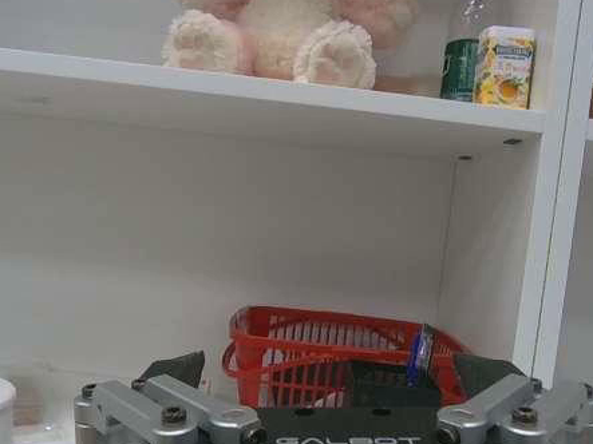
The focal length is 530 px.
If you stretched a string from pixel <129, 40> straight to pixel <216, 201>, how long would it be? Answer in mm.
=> Around 230 millimeters.
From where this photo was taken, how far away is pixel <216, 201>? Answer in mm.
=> 675 millimeters from the camera.
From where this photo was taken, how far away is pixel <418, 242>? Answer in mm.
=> Roughly 680 millimeters.
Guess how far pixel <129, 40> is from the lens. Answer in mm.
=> It's roughly 671 millimeters from the lens.
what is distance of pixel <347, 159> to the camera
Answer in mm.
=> Pixel <347, 159> sits about 676 millimeters away.
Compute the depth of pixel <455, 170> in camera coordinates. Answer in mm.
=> 675 millimeters or so.
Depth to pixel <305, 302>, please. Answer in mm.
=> Its depth is about 679 millimeters.
